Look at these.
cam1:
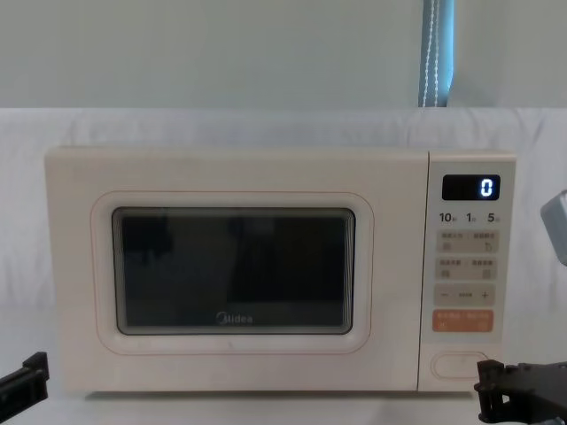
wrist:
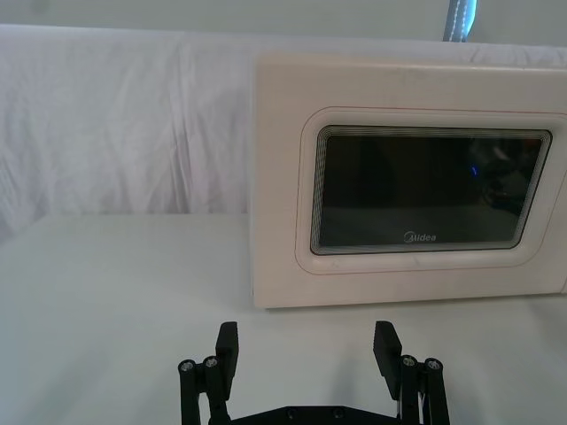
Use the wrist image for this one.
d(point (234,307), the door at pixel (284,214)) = 0.138 meters.
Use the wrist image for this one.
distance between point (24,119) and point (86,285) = 0.372 meters.
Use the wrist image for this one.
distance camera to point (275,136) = 0.289 meters.
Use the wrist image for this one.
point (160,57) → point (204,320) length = 0.459 meters.
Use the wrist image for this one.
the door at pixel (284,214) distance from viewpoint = 0.318 meters.
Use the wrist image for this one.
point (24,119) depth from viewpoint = 0.602 meters.
